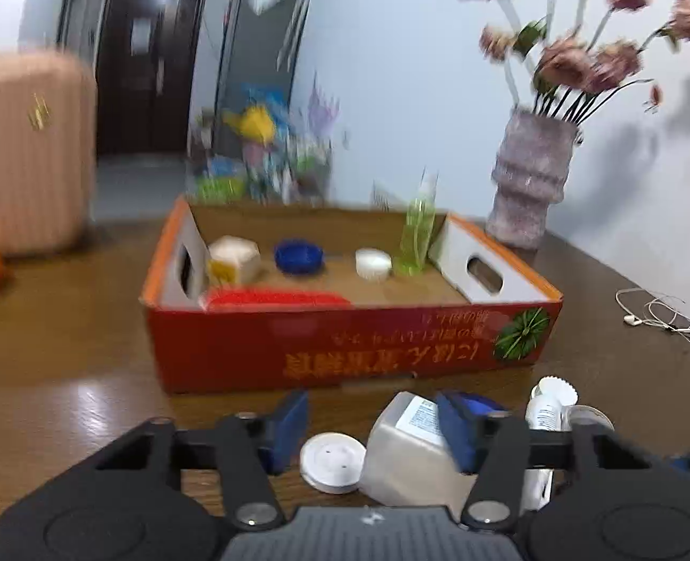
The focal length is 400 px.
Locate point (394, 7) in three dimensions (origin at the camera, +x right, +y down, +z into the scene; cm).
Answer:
(18.7, -117.9, 141.4)

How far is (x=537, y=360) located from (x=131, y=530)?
1.243 feet

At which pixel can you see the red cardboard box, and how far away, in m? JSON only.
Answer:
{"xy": [323, 349], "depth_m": 0.263}

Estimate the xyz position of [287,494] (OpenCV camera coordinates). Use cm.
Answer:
(-3.4, 11.9, 19.9)

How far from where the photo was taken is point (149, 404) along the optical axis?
241mm

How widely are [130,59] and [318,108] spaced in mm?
2932

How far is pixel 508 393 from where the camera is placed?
0.987ft

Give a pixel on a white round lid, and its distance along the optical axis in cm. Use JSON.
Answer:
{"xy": [333, 463], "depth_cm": 21.3}

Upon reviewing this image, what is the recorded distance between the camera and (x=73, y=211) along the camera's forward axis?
38.8cm

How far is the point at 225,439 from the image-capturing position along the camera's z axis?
3.37 inches

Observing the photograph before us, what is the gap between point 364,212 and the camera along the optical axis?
472 millimetres

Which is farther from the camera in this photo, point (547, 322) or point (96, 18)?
point (96, 18)

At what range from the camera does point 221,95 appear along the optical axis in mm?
2636

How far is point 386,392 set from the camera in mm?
288

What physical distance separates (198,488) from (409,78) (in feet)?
4.939

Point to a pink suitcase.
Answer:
(15, 157)

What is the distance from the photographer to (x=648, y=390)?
320mm

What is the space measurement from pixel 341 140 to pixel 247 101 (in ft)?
3.408

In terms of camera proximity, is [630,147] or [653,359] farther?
[630,147]

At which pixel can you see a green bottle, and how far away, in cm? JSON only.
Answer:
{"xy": [419, 232], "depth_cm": 45.7}

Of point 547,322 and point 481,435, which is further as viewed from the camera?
point 547,322
